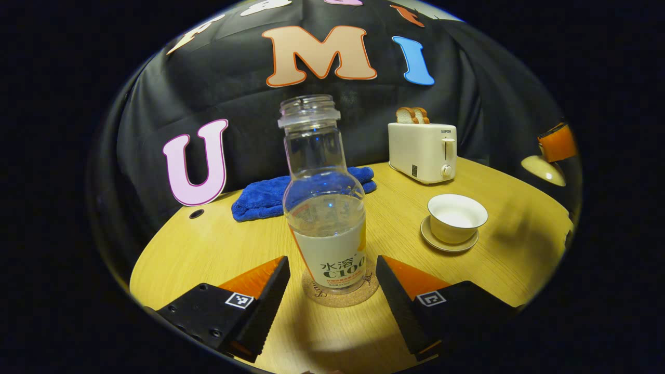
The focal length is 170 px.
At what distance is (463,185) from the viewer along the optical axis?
1.080 ft

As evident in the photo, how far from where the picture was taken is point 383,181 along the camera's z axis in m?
0.406

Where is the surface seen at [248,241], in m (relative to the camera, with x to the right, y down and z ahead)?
(-0.135, 0.096, 0.232)

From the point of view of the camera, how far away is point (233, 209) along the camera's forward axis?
29.0 cm

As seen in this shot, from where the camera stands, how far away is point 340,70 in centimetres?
37.4

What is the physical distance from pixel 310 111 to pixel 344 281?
0.141 metres

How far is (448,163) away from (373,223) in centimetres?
25.3

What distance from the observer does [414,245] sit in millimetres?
187

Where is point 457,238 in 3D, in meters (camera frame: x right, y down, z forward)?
(0.147, 0.065, 0.146)

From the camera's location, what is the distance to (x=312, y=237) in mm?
96

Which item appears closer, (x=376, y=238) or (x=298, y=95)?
(x=376, y=238)

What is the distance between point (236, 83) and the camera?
327 mm

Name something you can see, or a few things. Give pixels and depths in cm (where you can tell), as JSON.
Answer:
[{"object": "water bottle", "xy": [326, 208]}, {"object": "coaster", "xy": [341, 299], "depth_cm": 12.2}]

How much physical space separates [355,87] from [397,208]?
1.372 feet

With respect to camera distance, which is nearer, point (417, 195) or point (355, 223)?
point (355, 223)

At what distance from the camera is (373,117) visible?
0.481m

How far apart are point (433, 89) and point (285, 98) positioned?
1.793 ft

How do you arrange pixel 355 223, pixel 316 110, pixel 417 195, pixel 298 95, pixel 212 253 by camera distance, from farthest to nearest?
pixel 298 95 → pixel 417 195 → pixel 212 253 → pixel 355 223 → pixel 316 110
